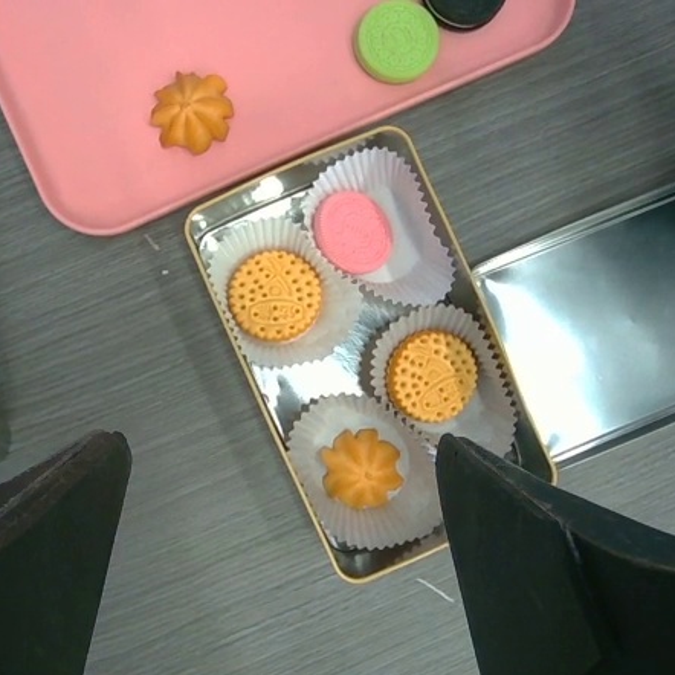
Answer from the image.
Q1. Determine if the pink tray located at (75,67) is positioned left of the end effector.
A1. Yes

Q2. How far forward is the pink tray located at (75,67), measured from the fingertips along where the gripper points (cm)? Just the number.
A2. 24.8

